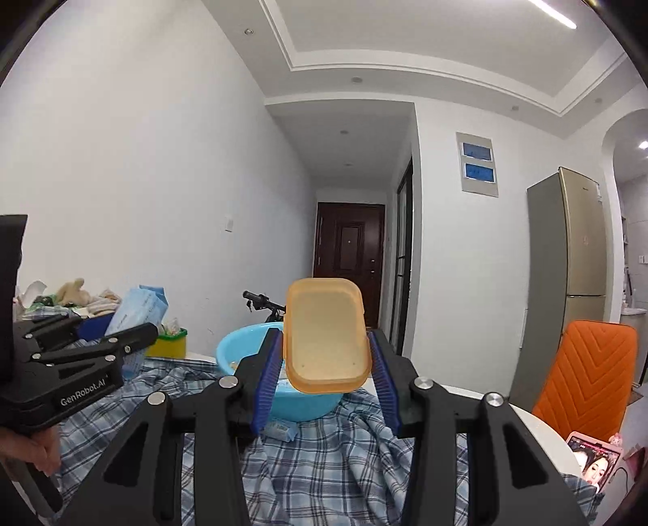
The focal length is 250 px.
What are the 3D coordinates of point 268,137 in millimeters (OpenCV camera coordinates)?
(-482, -1188, 1947)

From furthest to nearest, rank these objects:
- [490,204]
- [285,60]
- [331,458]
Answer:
[490,204] → [285,60] → [331,458]

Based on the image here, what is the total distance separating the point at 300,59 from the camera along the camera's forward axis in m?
1.313

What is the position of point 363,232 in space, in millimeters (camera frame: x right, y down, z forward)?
(711, -688, 4312)

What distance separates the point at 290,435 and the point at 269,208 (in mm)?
2104

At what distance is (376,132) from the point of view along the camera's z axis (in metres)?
2.221

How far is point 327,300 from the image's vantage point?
0.402 ft

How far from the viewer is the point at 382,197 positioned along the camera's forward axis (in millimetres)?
4216

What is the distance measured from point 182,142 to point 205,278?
2.502ft

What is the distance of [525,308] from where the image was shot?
1429 mm

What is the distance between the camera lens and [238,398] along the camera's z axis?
0.068 m

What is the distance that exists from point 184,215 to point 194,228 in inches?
4.34

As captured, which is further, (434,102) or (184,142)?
(434,102)

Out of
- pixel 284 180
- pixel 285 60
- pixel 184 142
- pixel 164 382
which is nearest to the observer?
pixel 164 382

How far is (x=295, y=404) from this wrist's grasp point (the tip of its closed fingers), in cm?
31.1

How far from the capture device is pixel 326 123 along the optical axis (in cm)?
212.4

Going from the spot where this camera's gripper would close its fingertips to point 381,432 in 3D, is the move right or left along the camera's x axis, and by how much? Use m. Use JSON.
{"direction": "right", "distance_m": 0.093}

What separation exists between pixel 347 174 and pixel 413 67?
7.844 ft

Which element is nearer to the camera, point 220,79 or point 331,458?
point 331,458

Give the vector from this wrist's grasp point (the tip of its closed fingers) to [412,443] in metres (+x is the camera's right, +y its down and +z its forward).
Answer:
(0.144, 0.240, 0.182)

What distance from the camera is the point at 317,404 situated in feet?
1.279

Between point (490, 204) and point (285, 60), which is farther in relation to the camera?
point (490, 204)

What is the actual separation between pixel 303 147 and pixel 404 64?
66.48 inches

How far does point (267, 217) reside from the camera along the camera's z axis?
216.6 cm

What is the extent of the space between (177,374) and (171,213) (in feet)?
2.599

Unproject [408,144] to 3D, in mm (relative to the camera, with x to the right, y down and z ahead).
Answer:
(844, -1240, 2111)

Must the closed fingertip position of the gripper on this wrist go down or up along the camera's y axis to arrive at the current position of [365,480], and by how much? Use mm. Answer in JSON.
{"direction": "down", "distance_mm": 233}
